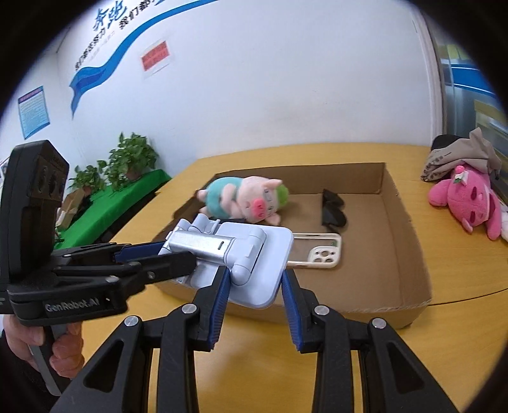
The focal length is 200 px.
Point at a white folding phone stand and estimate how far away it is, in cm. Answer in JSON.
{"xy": [254, 253], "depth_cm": 12.5}
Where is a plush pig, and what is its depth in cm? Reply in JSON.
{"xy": [253, 198], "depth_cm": 36.8}
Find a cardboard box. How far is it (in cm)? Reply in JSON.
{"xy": [380, 277], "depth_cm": 23.6}
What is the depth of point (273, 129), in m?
0.813
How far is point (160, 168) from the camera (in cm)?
120.4
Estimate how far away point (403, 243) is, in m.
0.227
